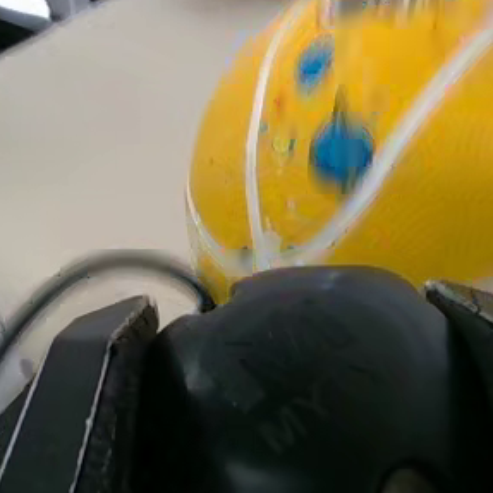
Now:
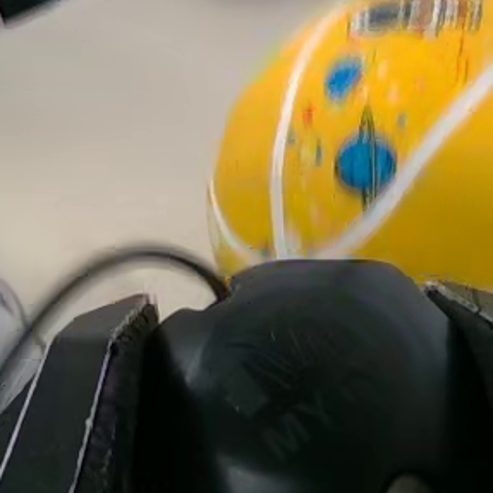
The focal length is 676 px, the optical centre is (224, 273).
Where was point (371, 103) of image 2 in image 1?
[344, 90]
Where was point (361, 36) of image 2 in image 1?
[331, 24]
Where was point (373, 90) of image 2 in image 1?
[345, 76]
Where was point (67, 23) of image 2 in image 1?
[58, 49]
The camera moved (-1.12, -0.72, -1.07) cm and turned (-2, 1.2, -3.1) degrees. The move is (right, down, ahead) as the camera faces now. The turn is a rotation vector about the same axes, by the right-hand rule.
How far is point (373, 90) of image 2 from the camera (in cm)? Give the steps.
Same point in image 1: (345, 76)
Lens distortion: small
Corrected for the turn = (345, 76) rotated by (2, -1.2, 3.1) degrees = (343, 57)
Parallax in y = 57 - 90 = -33 px
Pixels from centre = 57 - 273 = -216 px
Depth = (focal length × move down - pixels from centre × move ahead) / parallax = (676 × (-0.72) - (-216) × (-1.07)) / (-33) = (-486.72 - 231.12) / (-33) = -717.84 / (-33) = 21.8 cm
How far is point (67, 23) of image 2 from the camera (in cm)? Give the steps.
Same point in image 1: (58, 49)
Lens distortion: small
Corrected for the turn = (58, 49) rotated by (2, -1.2, 3.1) degrees = (54, 12)
Parallax in x = 54 - 67 = -13 px
Pixels from centre = 54 - 224 = -170 px
Depth = (focal length × move right - pixels from centre × move ahead) / parallax = (676 × (-1.12) - (-170) × (-1.07)) / (-13) = (-757.12 - 181.9) / (-13) = -939.02 / (-13) = 72.2 cm
